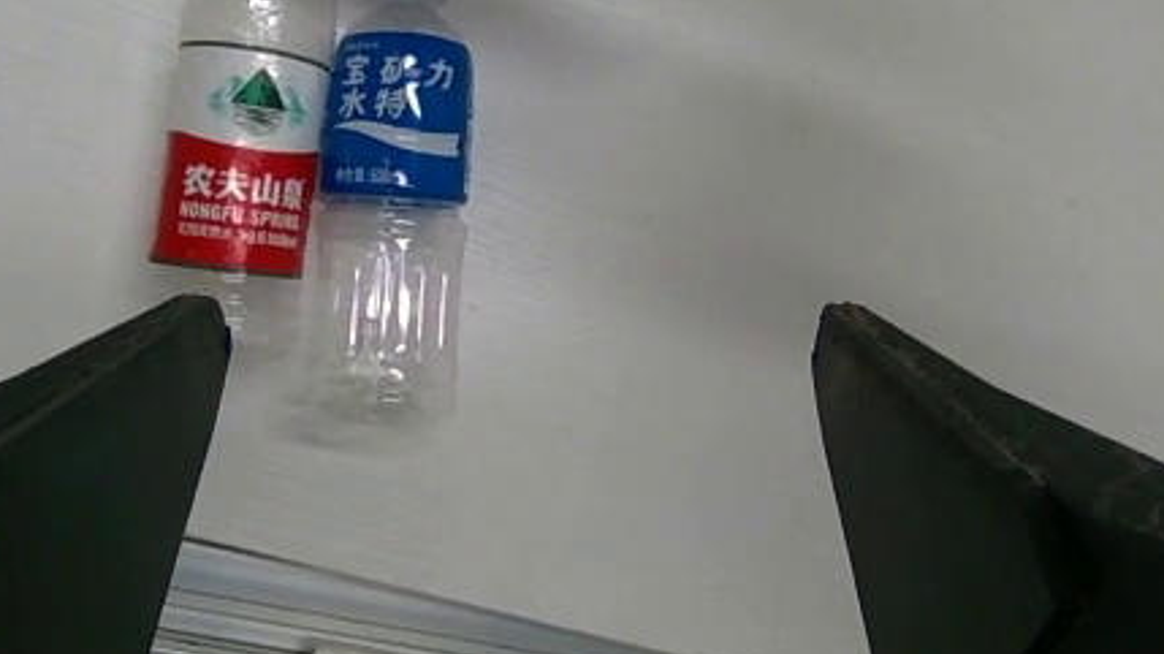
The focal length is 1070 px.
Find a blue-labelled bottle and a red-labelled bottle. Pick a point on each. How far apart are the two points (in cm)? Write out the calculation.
Blue-labelled bottle: pixel (394, 164), depth ≈ 44.0 cm
Red-labelled bottle: pixel (261, 4), depth ≈ 43.0 cm
Difference in the image plane ≈ 8.3 cm
Depth difference = 44.0 − 43.0 = 1.0 cm
Straight-line distance = √(difference in the image plane² + depth difference²) = √(8.3² + 1.0²) = 8.4 cm
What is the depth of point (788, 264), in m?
0.56
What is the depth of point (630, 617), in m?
0.53
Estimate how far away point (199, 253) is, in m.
0.42
